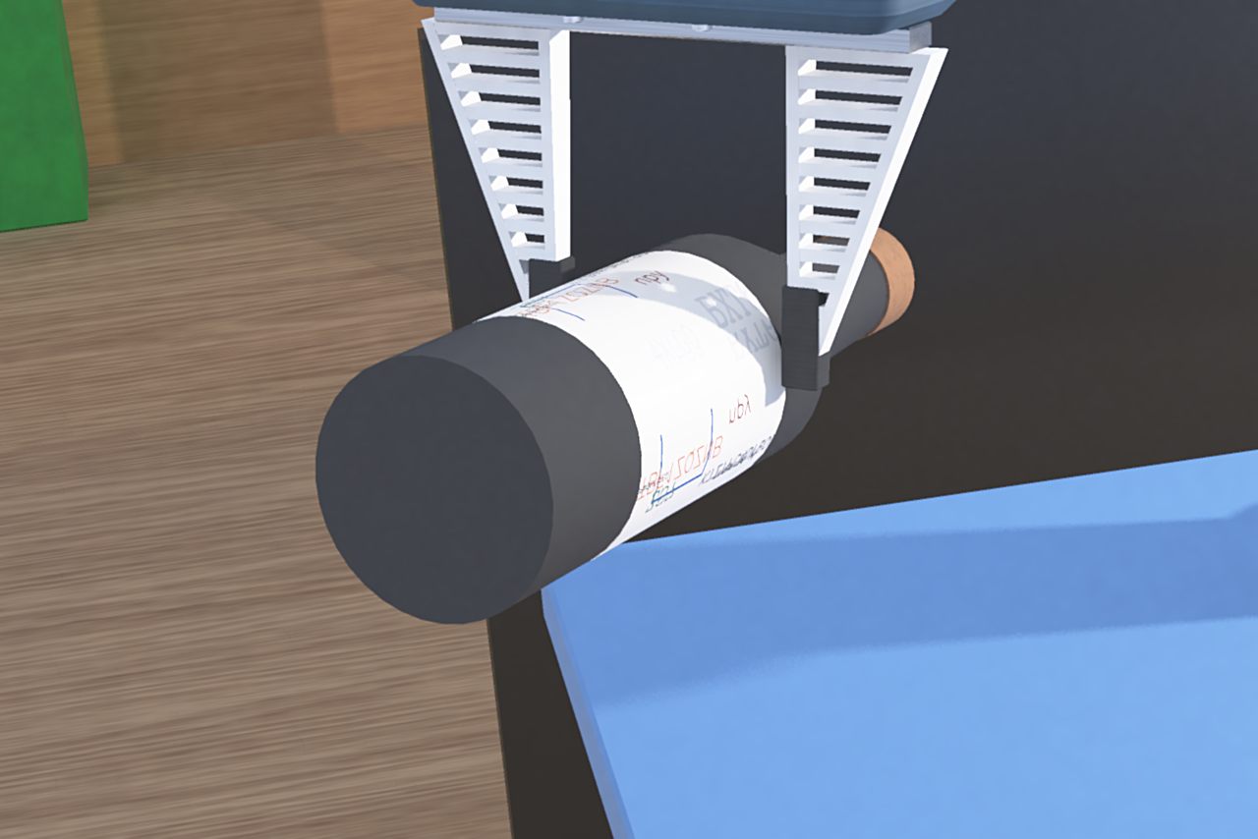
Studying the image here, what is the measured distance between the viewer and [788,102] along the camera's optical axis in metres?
0.716

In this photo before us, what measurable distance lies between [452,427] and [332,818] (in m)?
1.653

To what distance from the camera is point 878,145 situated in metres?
0.708

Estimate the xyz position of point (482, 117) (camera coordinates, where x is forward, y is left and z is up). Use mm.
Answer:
(757, 37, 75)

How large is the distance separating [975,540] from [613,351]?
562 mm

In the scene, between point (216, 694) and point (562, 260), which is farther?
point (216, 694)

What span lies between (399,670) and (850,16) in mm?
1837

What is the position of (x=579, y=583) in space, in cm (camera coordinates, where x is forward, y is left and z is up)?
(121.5, 2.0, -6.5)

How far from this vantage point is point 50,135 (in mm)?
3576

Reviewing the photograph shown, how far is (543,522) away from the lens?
0.643 meters

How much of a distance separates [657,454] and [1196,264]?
2.682ft

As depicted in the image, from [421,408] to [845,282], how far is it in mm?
123

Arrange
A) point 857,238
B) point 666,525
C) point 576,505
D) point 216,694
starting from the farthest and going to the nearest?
point 216,694, point 666,525, point 857,238, point 576,505

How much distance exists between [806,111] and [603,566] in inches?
20.93

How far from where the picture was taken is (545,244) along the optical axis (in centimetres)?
75.8

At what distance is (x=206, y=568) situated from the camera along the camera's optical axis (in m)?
2.692

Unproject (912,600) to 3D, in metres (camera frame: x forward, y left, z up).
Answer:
(1.175, -0.109, -0.070)

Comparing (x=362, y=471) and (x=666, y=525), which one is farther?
(x=666, y=525)

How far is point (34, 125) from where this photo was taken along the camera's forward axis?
356.9 cm

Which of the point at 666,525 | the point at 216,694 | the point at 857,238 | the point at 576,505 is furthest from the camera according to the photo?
the point at 216,694

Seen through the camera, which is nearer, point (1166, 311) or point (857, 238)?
point (857, 238)

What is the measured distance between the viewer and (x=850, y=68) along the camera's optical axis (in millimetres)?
1387

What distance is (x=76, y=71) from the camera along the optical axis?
12.393 ft
